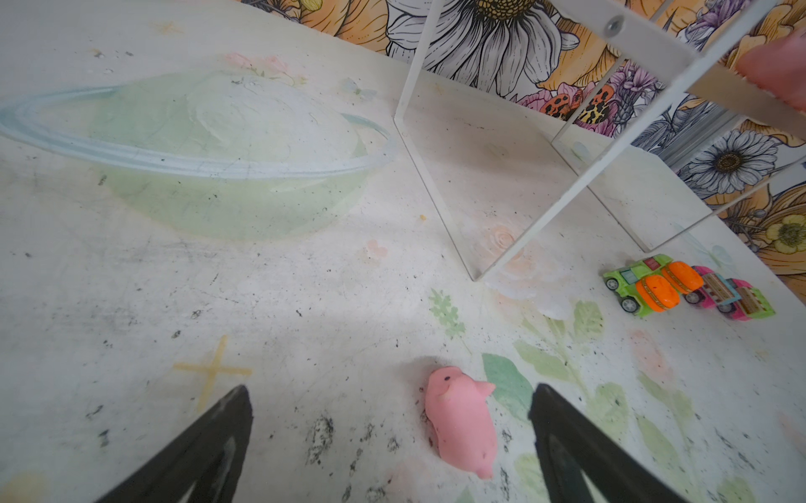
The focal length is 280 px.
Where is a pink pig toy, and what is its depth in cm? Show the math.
Location: (457, 413)
Endpoints: (433, 424), (492, 422)
Size in the image = √((492 − 433)² + (424 − 422)²) = 59 px
Physical size ≈ 3.0 cm
Depth = focal length × physical size ÷ size in the image = 280 × 3.0 ÷ 59 = 14.2 cm
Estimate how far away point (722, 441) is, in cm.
22.1
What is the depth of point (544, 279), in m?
0.258
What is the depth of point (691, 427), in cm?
21.8
